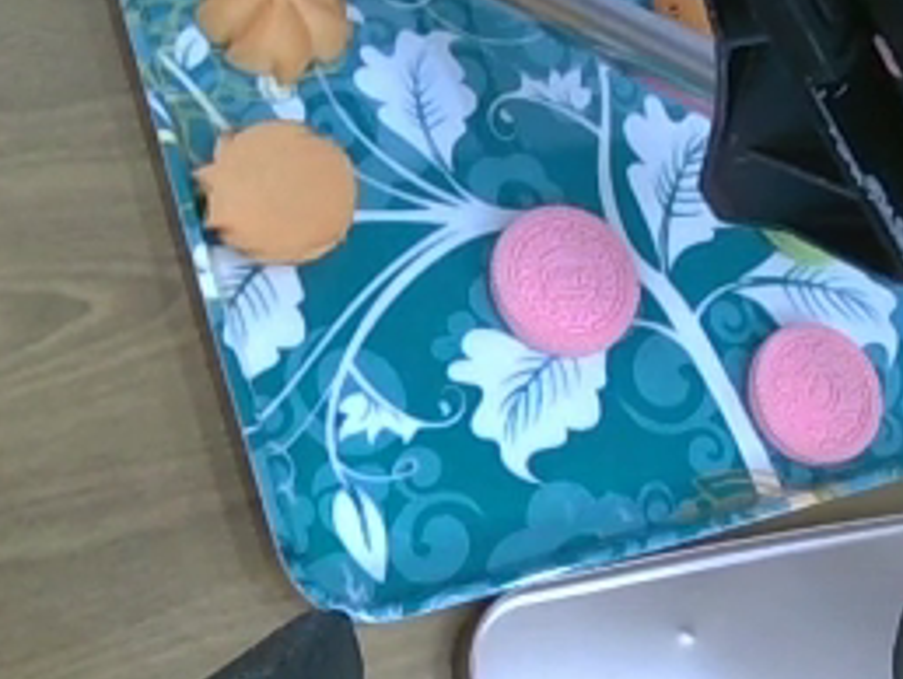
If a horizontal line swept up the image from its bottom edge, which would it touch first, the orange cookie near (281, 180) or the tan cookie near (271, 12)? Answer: the orange cookie
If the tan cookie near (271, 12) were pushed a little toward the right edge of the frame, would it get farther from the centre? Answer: no
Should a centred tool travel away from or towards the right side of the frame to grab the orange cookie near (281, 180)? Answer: away from
